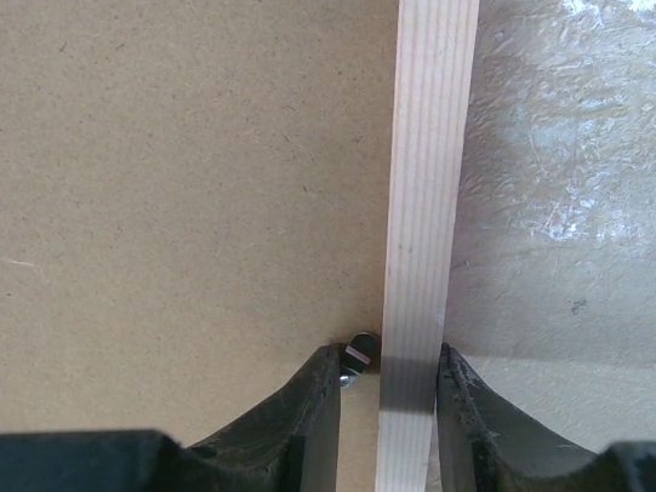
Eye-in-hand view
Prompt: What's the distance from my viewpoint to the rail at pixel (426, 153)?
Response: I'd estimate 0.125 metres.

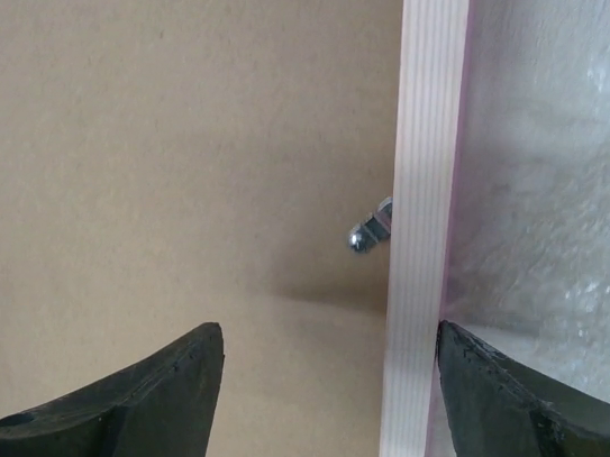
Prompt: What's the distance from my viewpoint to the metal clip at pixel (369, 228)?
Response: I'd estimate 0.156 metres.

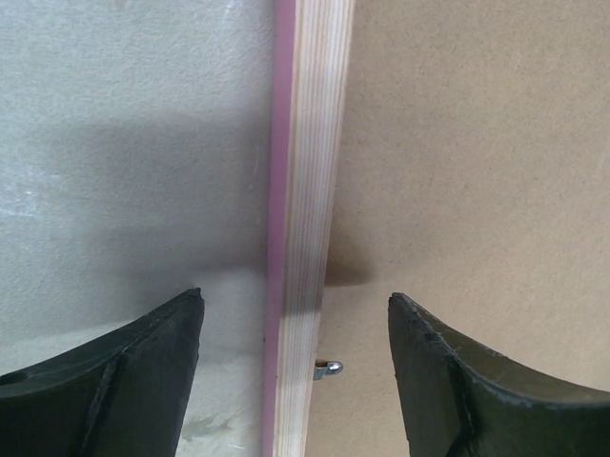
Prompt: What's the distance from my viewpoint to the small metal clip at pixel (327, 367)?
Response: I'd estimate 0.190 metres.

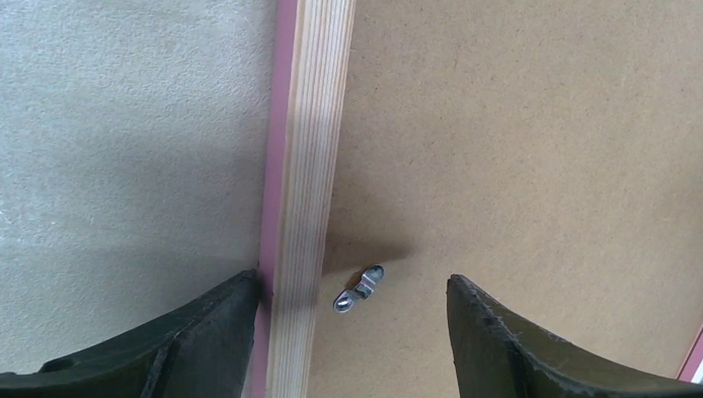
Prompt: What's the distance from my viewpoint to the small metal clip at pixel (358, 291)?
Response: I'd estimate 0.162 metres.

